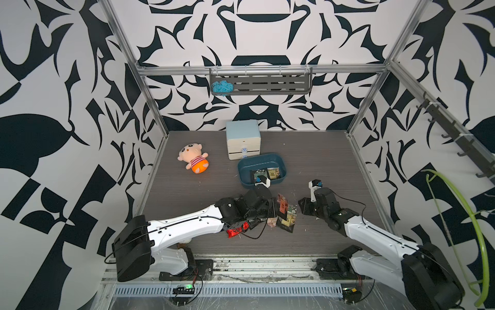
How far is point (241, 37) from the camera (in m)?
0.84
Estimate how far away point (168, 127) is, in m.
1.24
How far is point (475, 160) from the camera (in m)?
0.56
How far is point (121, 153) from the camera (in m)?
0.87
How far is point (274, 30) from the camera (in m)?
0.82
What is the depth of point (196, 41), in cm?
85.5
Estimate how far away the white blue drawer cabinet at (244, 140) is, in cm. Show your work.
True size ~ 16.6 cm
Edge pixels: (227, 141), (260, 138)
Size in the image = sqrt((260 - 227)**2 + (141 - 138)**2) = 33 px
Focal length ~ 200 px
Distance from the camera = focal length * true size / size in the image = 200 * 16.6 / 33 = 100.6 cm
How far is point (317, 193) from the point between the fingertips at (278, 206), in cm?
15.6
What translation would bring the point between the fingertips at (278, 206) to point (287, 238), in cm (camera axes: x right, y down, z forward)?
4.9, 16.0, 8.4
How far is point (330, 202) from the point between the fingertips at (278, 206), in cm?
18.9
